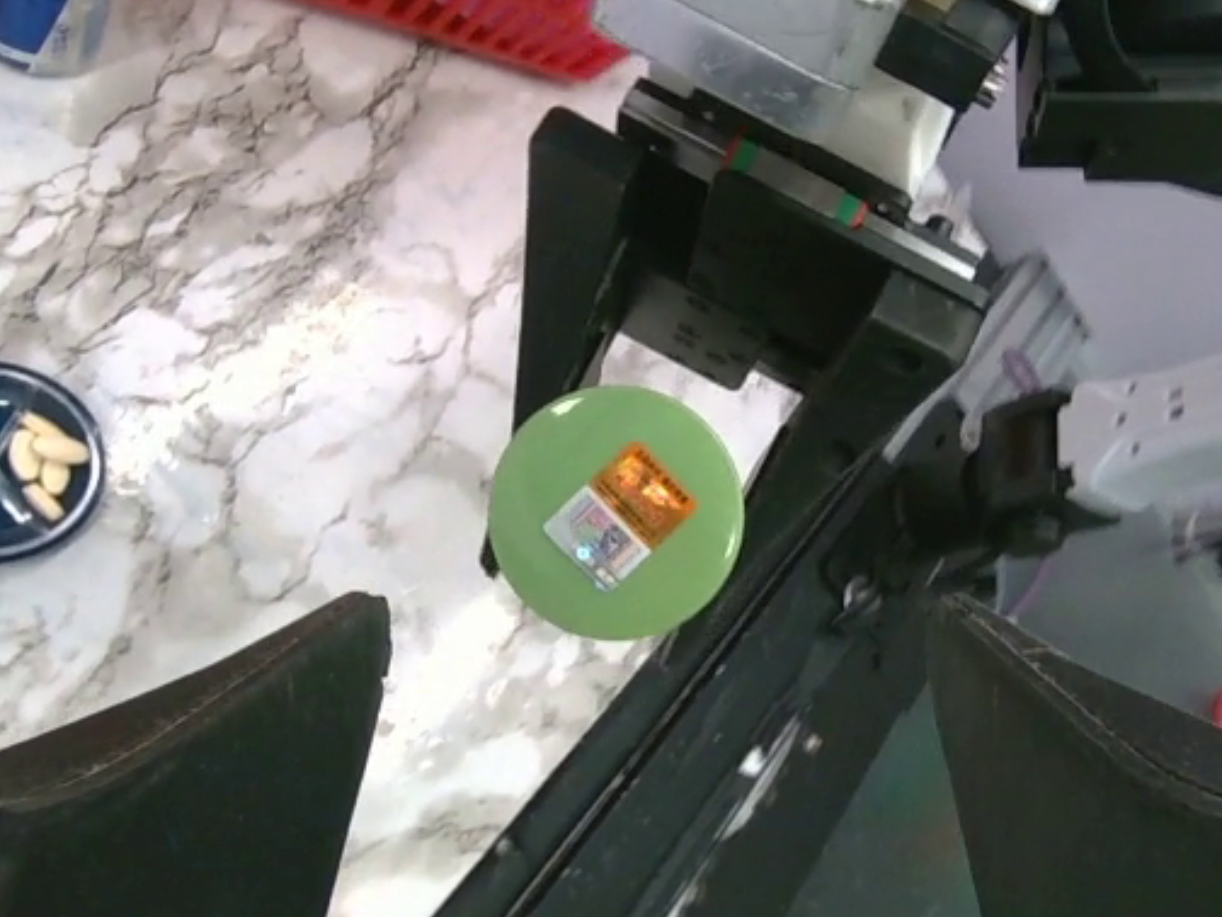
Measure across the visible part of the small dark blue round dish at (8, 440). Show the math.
Physical span ≈ 7.1 cm
Edges: (8, 365), (8, 559)
Span in pixels = 559 − 365 = 194 px
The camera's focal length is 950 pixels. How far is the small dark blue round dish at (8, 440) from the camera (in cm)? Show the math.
Depth = focal length × physical span ÷ span in pixels = 950 × 7.1 ÷ 194 = 34.8 cm
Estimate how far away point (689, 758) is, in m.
0.509
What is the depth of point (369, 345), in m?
0.445
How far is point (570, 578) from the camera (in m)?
0.181
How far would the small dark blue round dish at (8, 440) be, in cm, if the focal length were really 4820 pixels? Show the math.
Depth = focal length × physical span ÷ span in pixels = 4820 × 7.1 ÷ 194 = 176.4 cm
